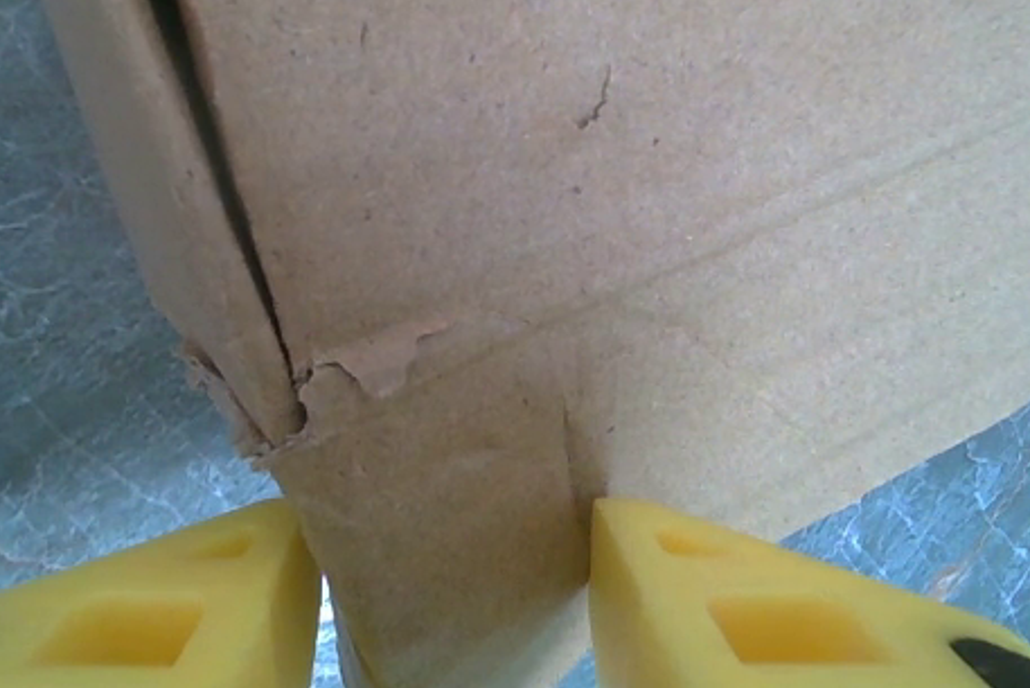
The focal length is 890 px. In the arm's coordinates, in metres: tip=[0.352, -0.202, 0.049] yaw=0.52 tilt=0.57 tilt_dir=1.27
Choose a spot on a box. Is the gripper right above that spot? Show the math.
Box: at (623, 84)
Where the gripper would land: (451, 540)
Offset right in the picture ≈ 0.012 m
Offset up in the picture ≈ 0.046 m
Picture right, in the arm's axes = (cos(yaw), sin(yaw)) = (cos(0.52), sin(0.52)) = (0.868, 0.497)
Picture up, in the arm's axes = (-sin(yaw), cos(yaw)) = (-0.497, 0.868)
Move = offset right × picture right + offset up × picture up = 0.012 × (0.868, 0.497) + 0.046 × (-0.497, 0.868) = (-0.012, 0.046) m
Goal = tip + move = (0.352, -0.202) + (-0.012, 0.046) = (0.340, -0.156) m
Length of the move = √((-0.012)² + 0.046²) = 0.048 m
Lined up (within 0.02 m)? 0.048 ≥ 0.02, so no
